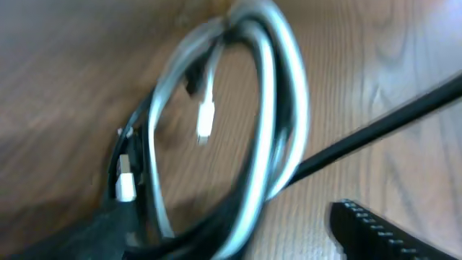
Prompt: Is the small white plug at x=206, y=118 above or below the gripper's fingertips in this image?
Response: above

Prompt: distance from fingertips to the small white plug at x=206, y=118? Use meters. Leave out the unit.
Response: 0.105

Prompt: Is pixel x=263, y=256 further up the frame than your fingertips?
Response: no

